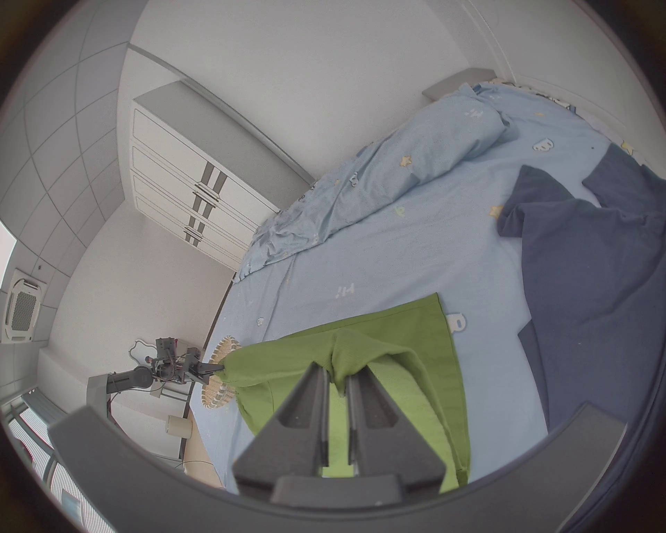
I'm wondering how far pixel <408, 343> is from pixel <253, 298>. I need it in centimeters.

76 cm.

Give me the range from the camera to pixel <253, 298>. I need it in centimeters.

82 cm.

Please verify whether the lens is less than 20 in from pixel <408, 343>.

Yes.

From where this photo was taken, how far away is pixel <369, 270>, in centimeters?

38 cm.

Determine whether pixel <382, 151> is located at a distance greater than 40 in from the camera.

No.

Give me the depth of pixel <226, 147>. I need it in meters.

1.05 m.

